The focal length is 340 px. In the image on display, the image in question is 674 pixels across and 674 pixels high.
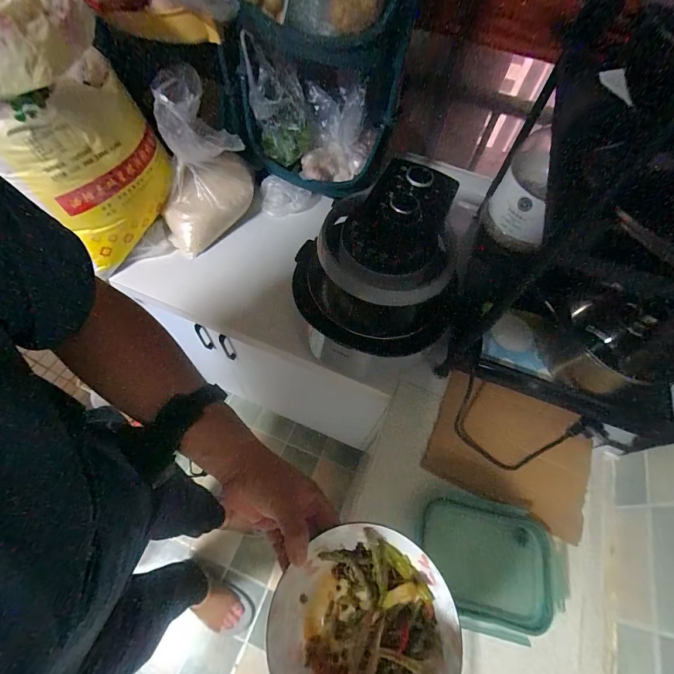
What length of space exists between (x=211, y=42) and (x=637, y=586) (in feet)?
3.84

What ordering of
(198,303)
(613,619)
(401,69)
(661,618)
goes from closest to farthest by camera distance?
(661,618) → (613,619) → (401,69) → (198,303)

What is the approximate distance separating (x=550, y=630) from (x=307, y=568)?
40.1 cm

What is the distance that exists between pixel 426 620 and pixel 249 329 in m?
0.54

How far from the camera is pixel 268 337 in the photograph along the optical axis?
691mm

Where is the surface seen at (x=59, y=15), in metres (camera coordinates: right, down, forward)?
(-0.394, -0.456, 0.483)

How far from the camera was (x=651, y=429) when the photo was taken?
23.33 inches

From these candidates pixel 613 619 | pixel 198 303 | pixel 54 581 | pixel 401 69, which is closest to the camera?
pixel 54 581

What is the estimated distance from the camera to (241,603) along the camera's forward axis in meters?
1.10

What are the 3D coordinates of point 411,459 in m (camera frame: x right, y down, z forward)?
(0.134, 0.219, 0.609)

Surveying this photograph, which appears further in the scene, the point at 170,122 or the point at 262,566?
the point at 262,566

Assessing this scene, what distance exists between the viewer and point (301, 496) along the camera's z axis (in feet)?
1.28

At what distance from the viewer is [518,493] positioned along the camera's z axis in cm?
57.2

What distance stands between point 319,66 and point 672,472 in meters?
0.89

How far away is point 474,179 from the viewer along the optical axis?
88.8 cm

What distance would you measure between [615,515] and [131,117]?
1116 mm

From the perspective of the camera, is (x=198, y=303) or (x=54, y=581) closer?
(x=54, y=581)

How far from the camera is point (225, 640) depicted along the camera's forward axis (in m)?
1.11

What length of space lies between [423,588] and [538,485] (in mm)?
348

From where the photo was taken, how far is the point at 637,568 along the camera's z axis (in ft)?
1.57

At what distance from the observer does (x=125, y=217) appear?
2.261 ft

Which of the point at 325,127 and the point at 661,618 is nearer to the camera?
the point at 661,618

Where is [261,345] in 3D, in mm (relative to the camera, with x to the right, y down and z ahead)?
(-155, 18, 703)
